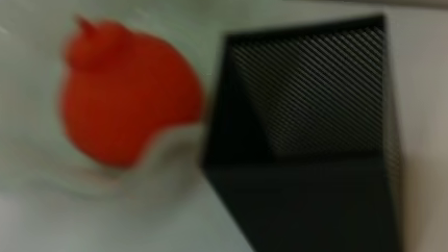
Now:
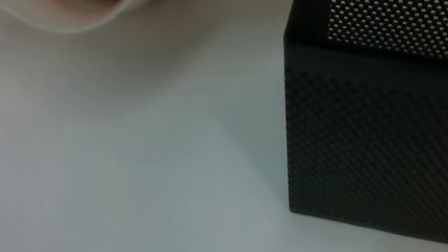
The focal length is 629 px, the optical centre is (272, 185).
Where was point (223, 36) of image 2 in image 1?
hidden
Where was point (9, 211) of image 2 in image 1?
out of view
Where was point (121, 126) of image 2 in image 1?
[143, 238]
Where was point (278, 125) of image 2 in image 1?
hidden
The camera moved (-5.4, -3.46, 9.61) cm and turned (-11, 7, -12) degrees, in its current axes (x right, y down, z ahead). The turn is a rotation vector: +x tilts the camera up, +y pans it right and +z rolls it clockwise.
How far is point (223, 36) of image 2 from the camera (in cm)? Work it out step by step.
Match in image 1: hidden, so can't triangulate
Estimated depth ≈ 26.0 cm
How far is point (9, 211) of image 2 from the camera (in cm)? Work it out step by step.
Match in image 1: out of view, so can't triangulate
Estimated depth ≈ 23.6 cm
